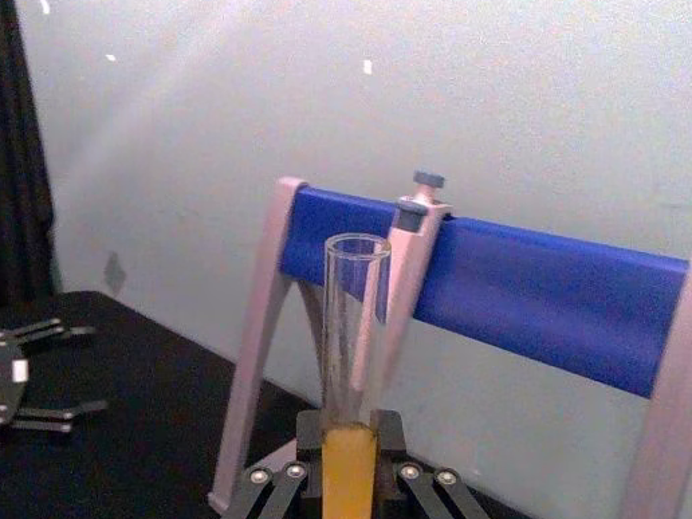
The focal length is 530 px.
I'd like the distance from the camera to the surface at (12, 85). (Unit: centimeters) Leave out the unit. 85.1
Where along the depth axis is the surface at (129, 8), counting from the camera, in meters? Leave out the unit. 0.665
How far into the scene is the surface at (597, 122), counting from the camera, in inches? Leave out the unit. 14.4
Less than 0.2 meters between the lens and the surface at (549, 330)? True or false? False.
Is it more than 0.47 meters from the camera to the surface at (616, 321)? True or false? False.
